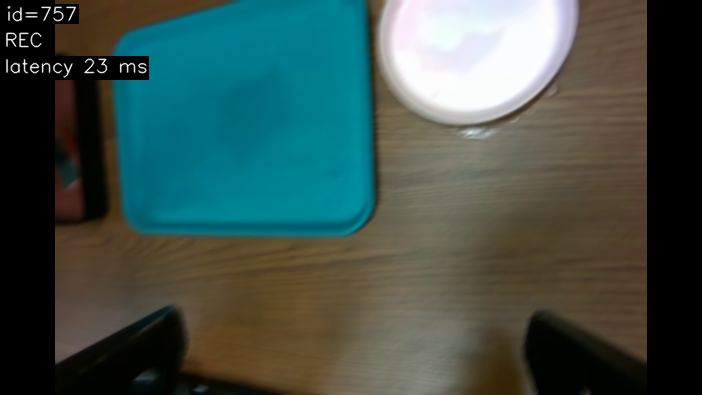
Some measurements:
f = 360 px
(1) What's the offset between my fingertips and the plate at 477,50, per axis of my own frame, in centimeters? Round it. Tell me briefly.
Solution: Go 13 centimetres to the right, 6 centimetres up and 32 centimetres forward.
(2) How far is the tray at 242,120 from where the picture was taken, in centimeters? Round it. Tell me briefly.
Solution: Close to 48 centimetres.
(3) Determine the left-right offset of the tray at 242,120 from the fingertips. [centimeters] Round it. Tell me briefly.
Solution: I'd say 15 centimetres to the left.
